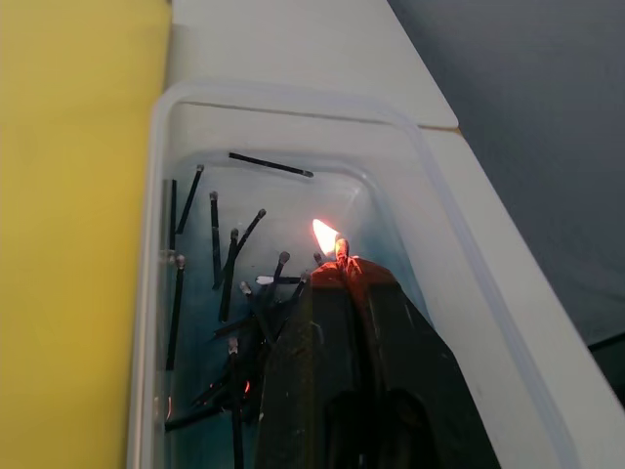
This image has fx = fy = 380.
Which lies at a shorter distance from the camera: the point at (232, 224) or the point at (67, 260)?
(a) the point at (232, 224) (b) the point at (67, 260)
b
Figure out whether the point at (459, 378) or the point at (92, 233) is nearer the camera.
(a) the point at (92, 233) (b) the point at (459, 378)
b
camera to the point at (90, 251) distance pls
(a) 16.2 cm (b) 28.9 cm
a
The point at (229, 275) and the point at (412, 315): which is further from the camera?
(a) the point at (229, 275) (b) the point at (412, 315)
a
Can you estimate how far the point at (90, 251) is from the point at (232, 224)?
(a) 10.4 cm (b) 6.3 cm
b
